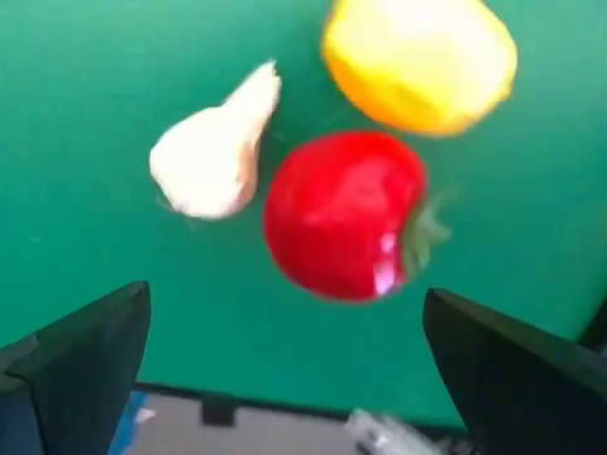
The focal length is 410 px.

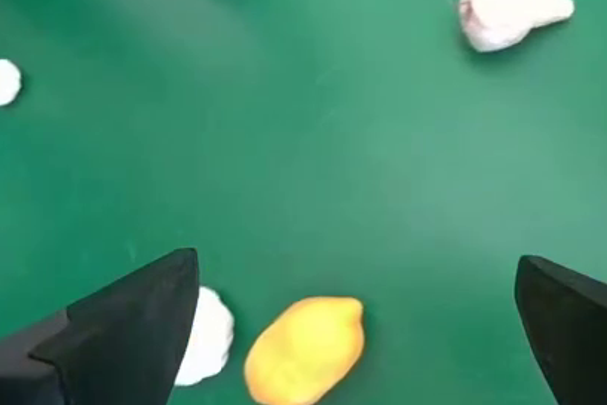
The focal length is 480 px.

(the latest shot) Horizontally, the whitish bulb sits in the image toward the right.
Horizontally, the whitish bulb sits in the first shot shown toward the left.
